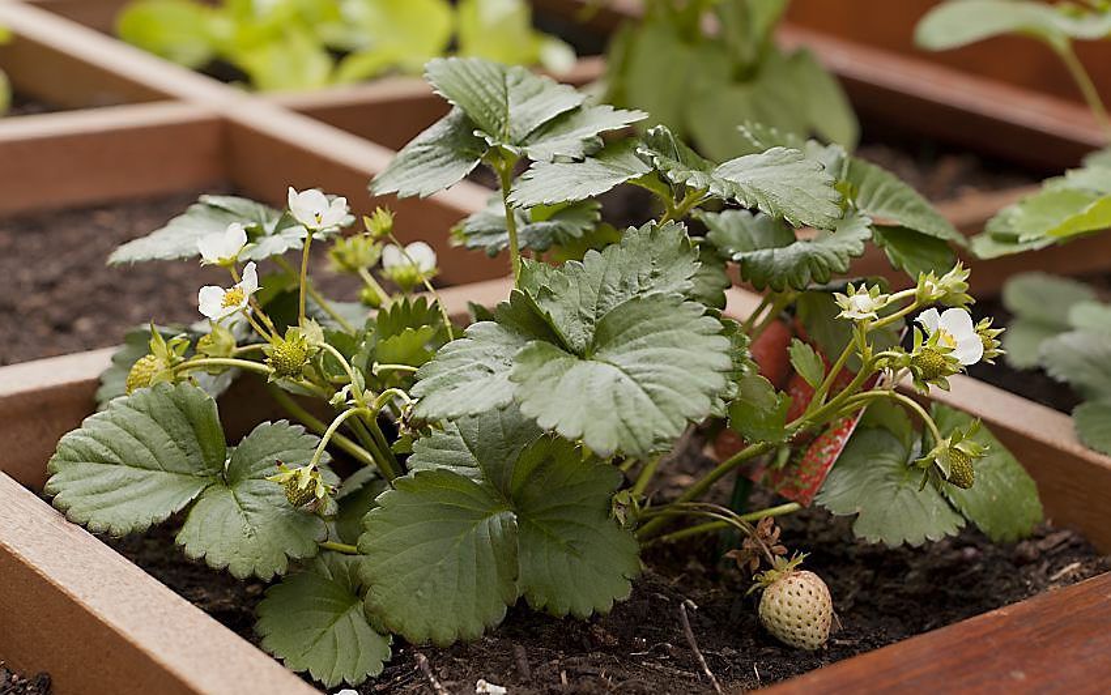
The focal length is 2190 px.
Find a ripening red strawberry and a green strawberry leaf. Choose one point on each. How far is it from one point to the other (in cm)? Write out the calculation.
Ripening red strawberry: at (796, 606), depth ≈ 71.6 cm
Green strawberry leaf: at (496, 533), depth ≈ 68.4 cm
Gap in the image plane ≈ 10.1 cm
Depth gap = 71.6 - 68.4 = 3.2 cm
Straight-line distance = √(gap in the image plane² + depth gap²) = √(10.1² + 3.2²) = 10.6 cm
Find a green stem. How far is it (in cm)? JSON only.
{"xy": [726, 524], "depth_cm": 75.3}
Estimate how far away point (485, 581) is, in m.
0.674
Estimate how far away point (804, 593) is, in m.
0.716
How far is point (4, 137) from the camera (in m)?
1.093
